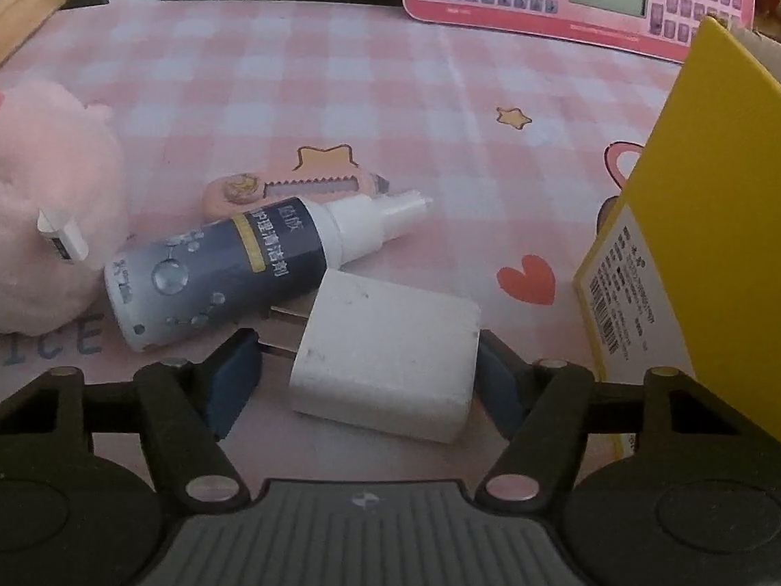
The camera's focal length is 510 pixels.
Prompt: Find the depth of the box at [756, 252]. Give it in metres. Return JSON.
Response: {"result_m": 0.092}

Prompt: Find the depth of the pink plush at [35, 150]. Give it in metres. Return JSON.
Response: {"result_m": 0.121}

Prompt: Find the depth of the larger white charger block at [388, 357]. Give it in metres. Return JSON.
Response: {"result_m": 0.135}

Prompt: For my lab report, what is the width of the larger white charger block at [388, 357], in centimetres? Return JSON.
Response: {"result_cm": 4.8}

